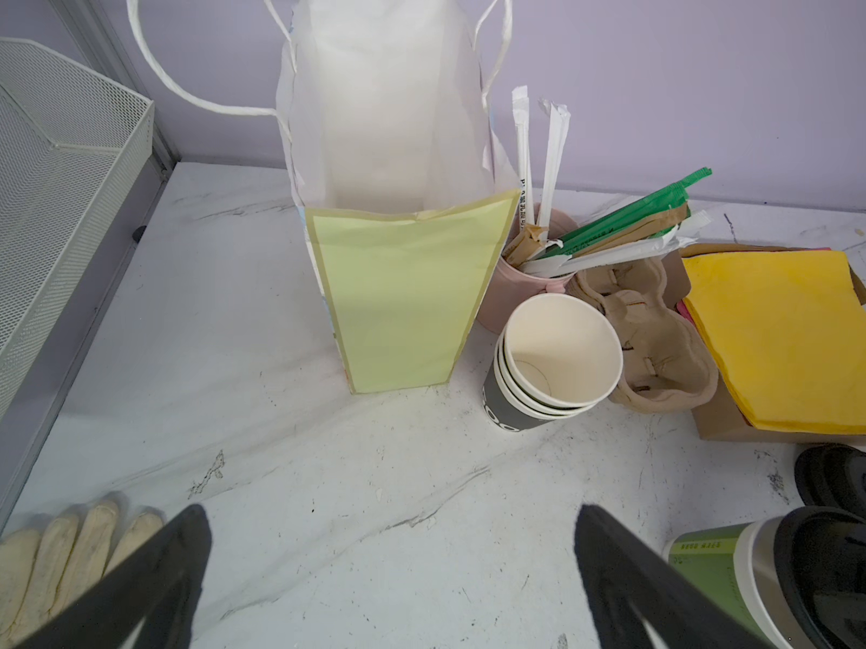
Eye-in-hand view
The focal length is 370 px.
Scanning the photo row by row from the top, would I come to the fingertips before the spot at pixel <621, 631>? yes
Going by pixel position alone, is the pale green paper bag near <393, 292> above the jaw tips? yes
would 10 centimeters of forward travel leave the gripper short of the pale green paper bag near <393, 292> yes
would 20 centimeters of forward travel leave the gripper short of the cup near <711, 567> no
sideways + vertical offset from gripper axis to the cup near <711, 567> 24.6 centimeters to the right; 19.9 centimeters down
